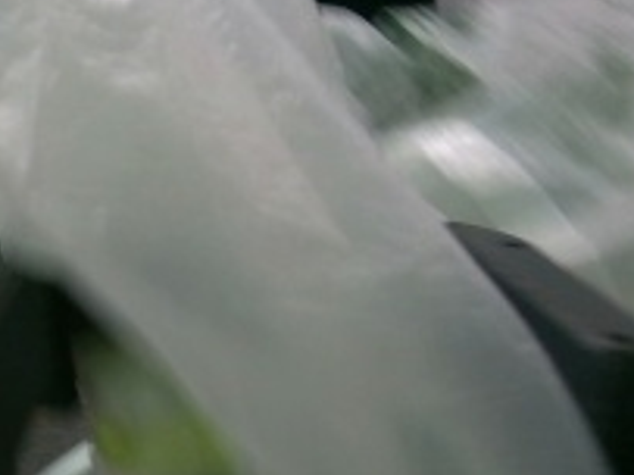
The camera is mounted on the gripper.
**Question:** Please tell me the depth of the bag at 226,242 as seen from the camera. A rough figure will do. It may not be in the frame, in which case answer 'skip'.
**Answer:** Approximately 74 mm.

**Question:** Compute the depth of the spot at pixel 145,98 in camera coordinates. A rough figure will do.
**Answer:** Close to 72 mm.

